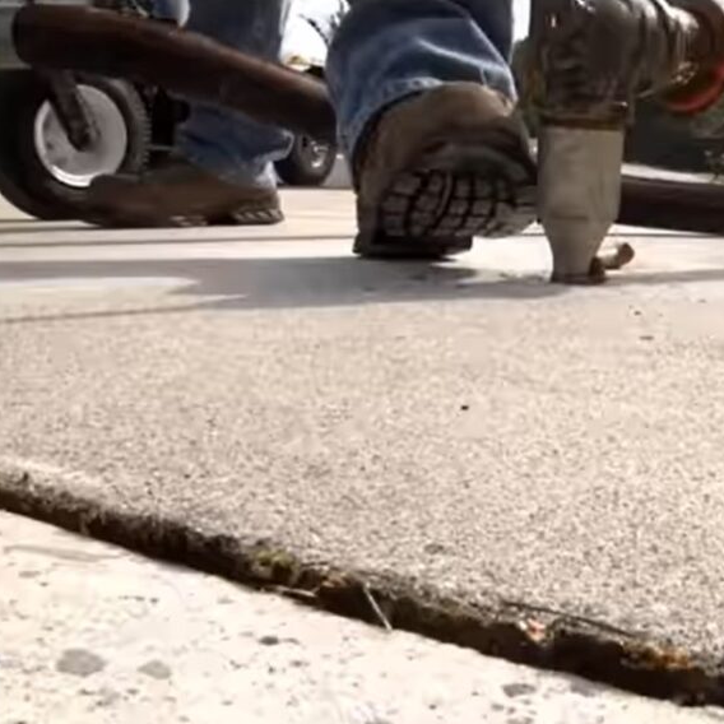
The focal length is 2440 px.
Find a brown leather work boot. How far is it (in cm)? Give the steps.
Pixel: (179, 199)
Opposite edges: (86, 199), (278, 204)
Span in the image = √((278 - 86)² + (204 - 199)²) = 192 px
Actual span ≈ 28.2 cm
Depth = focal length · actual span / span in the image = 2440 · 28.2 / 192 = 358.4 cm
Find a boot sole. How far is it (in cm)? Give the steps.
Pixel: (191, 219)
Opposite edges: (84, 219), (282, 217)
Span in the image = √((282 - 84)² + (219 - 217)²) = 198 px
Actual span ≈ 29.9 cm
Depth = focal length · actual span / span in the image = 2440 · 29.9 / 198 = 368.5 cm
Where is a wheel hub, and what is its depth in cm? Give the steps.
Pixel: (83, 158)
Opposite edges: (43, 165), (123, 116)
Span in the image = √((123 - 43)² + (165 - 116)²) = 94 px
Actual span ≈ 14.9 cm
Depth = focal length · actual span / span in the image = 2440 · 14.9 / 94 = 386.8 cm
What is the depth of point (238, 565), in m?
1.976
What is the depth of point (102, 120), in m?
3.905
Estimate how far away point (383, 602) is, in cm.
194.0
